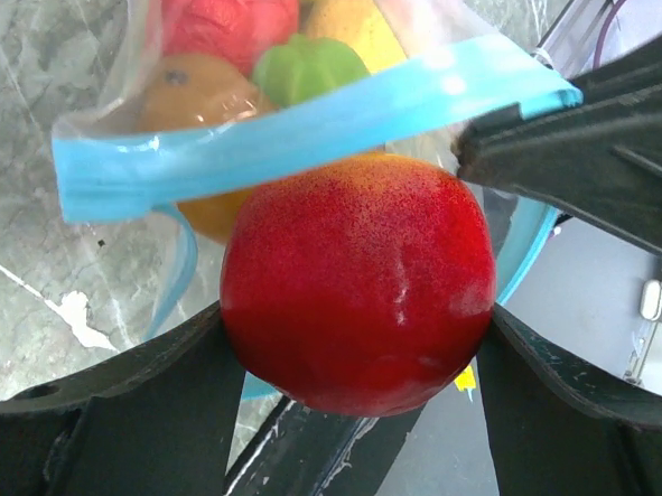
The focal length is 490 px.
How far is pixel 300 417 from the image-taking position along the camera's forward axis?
0.32m

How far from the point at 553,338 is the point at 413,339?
49.1cm

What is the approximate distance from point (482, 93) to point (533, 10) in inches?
17.78

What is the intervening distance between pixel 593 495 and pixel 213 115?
160 millimetres

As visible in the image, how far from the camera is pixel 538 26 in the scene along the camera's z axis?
1.507 feet

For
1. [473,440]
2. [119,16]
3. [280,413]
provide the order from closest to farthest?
[119,16], [280,413], [473,440]

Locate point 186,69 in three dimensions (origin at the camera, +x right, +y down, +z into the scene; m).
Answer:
(-0.052, -0.065, 0.182)

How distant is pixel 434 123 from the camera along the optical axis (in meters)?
0.09

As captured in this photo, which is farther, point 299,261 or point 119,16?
point 119,16

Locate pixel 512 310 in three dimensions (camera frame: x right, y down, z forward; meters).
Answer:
(0.179, 0.062, 0.460)

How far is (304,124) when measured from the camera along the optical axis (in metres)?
0.09

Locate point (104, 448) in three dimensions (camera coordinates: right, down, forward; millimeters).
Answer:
(-31, 28, 70)

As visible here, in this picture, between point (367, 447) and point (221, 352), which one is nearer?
point (221, 352)

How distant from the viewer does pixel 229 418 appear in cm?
12.2

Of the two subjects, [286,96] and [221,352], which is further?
[286,96]

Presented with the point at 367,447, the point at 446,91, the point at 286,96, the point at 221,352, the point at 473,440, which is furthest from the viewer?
the point at 473,440

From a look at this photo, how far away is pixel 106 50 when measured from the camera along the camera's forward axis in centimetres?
23.3

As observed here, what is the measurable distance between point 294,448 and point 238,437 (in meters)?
0.04

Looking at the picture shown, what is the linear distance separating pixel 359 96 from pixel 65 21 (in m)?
0.19

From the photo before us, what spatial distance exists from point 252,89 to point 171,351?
0.407 ft

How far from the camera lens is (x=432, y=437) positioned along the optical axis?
1.306ft

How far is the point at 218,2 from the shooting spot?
8.03 inches

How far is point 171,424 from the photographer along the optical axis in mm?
91
